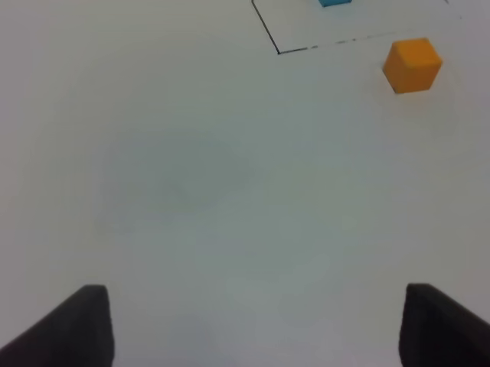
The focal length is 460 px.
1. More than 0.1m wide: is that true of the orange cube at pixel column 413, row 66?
no
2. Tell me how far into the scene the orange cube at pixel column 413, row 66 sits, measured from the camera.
47.1cm
